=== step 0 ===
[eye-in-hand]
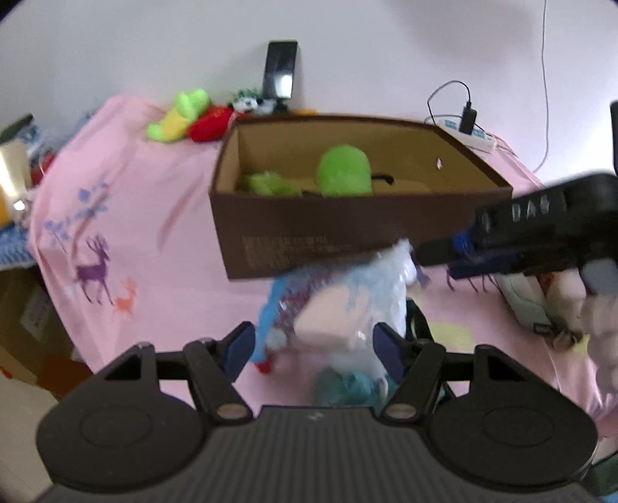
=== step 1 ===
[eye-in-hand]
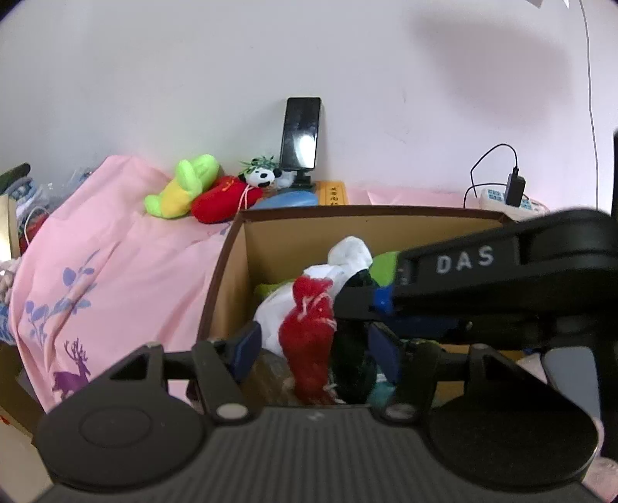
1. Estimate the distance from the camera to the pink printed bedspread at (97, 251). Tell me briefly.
About 0.377 m.
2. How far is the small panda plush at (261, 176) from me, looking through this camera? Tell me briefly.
About 0.517 m from the camera.
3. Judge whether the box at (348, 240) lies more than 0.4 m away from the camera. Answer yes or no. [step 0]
No
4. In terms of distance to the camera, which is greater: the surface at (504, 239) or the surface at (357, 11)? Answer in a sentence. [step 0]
The farther one is the surface at (357, 11).
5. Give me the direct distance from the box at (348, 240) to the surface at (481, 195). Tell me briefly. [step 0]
0.139 m
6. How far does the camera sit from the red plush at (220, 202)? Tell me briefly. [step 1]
Roughly 0.478 m.
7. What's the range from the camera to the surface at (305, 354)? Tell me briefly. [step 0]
0.234 m from the camera.
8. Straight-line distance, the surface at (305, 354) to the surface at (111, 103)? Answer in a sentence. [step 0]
It's about 0.785 m.
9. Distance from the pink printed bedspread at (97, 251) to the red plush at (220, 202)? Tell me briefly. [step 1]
Somewhere around 0.241 m.
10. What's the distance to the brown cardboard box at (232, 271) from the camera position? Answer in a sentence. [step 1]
I'd say 0.227 m.
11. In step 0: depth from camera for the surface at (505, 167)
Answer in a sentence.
It's 0.558 m away.
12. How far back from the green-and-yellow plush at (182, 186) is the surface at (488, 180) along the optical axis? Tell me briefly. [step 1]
Around 0.147 m, I think.
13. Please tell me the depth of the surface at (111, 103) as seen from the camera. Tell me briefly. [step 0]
0.529 m from the camera.
